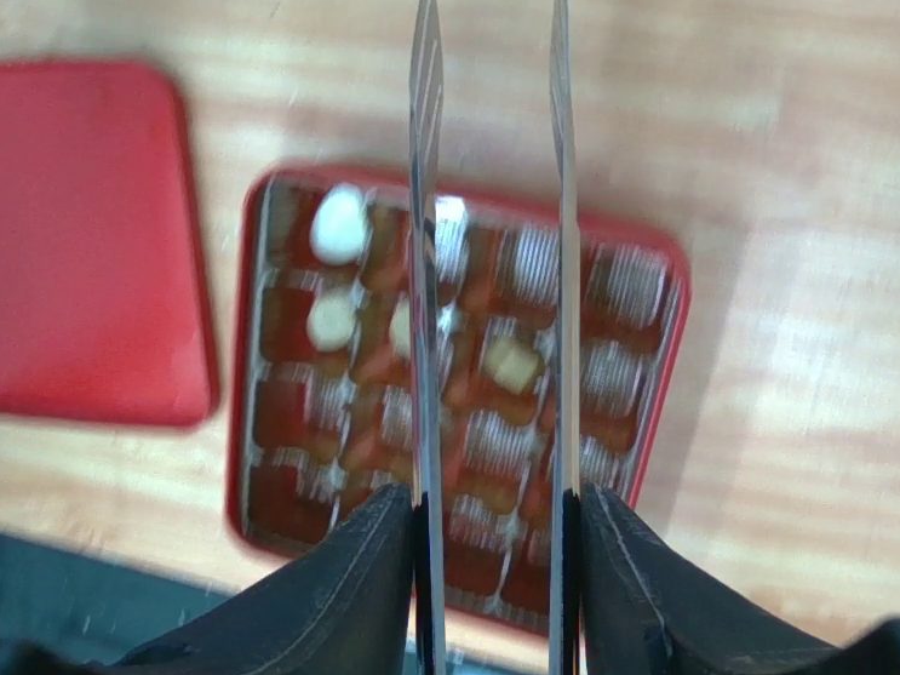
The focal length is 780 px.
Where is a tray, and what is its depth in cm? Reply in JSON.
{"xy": [322, 400], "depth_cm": 36.2}
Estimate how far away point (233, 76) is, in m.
0.36
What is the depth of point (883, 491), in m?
0.35
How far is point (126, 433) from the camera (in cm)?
44.1
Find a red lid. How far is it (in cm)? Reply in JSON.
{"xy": [32, 149], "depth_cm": 39.8}
